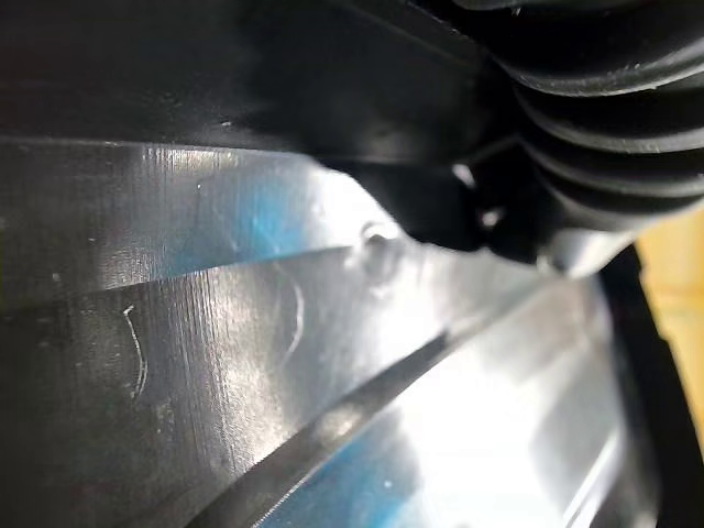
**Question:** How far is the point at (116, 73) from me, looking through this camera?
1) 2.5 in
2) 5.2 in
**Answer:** 1

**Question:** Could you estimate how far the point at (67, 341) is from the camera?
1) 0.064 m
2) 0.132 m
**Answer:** 1

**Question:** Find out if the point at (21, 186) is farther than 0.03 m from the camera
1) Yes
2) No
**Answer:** 1

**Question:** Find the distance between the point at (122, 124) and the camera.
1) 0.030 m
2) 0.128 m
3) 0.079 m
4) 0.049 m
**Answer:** 3

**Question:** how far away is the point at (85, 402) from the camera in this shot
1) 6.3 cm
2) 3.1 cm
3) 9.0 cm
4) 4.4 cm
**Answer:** 1

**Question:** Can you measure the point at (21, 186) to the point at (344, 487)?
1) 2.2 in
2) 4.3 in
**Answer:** 2

